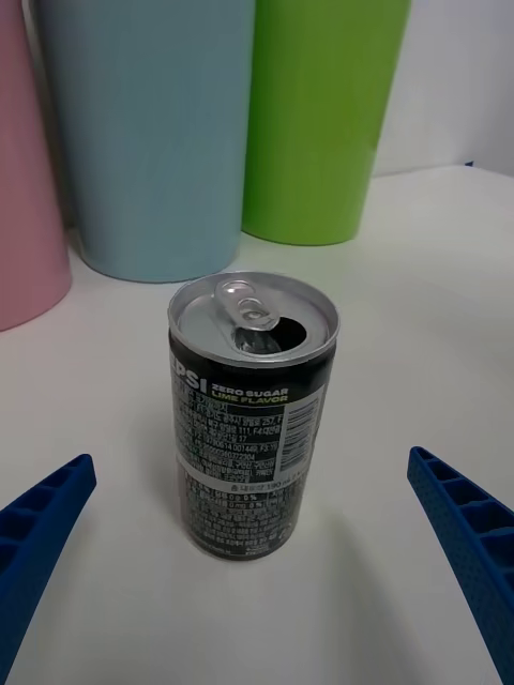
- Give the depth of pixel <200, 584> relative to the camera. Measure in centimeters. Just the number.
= 15.7
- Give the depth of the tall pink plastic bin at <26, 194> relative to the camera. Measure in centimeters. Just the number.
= 26.4
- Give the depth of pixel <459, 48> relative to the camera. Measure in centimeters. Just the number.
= 64.7
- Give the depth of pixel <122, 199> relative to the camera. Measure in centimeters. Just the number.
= 31.3
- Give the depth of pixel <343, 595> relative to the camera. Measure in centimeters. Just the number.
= 15.6
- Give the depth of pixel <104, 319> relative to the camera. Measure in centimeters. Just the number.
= 30.8
